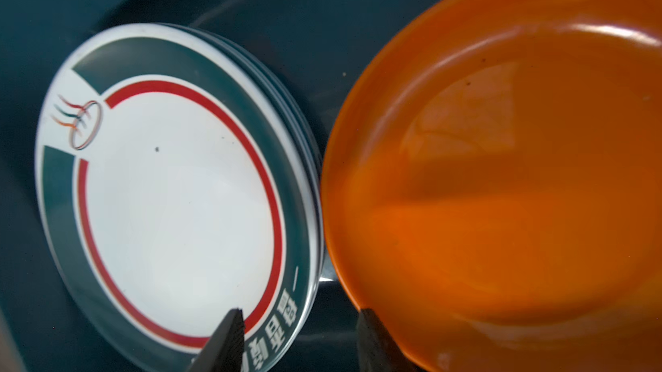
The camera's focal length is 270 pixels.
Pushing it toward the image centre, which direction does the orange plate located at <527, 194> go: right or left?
Left.
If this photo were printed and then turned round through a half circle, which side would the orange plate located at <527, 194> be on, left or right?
Left.
